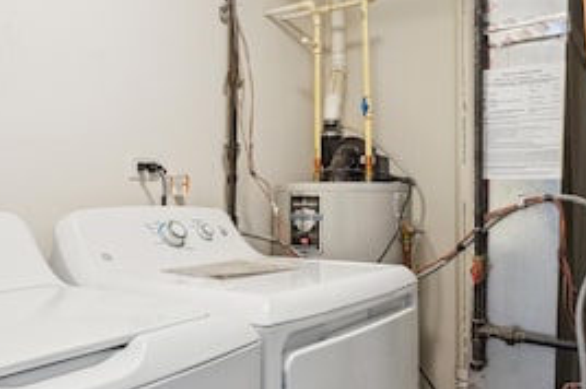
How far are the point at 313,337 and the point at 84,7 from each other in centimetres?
124

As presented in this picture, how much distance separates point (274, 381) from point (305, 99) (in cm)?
191

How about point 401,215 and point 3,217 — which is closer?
point 3,217

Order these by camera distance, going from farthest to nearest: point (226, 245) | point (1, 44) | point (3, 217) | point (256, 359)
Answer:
point (226, 245) > point (1, 44) > point (3, 217) > point (256, 359)

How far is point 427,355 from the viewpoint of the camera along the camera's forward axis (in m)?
2.50

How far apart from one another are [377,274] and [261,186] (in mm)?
1113

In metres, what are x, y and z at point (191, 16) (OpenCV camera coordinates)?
(-0.40, -0.67, 2.06)

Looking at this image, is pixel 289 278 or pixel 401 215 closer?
pixel 289 278

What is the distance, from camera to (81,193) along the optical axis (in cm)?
164

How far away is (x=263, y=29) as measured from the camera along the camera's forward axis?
2.44 metres

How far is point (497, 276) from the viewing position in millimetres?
1629

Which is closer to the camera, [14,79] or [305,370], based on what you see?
[305,370]

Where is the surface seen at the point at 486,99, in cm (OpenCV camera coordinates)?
(57, -28, 167)

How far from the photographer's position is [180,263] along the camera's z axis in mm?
1488

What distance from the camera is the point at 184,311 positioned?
93cm

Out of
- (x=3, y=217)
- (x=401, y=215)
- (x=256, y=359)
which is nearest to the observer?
(x=256, y=359)

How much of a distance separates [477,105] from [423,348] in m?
1.28

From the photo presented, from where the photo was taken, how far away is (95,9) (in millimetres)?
1696

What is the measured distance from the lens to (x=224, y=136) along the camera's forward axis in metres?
2.20

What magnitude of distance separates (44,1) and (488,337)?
1625mm

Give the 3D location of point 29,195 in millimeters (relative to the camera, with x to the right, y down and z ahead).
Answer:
(-756, 6, 1494)

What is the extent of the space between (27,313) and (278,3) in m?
2.01

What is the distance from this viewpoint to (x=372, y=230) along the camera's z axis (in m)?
2.13
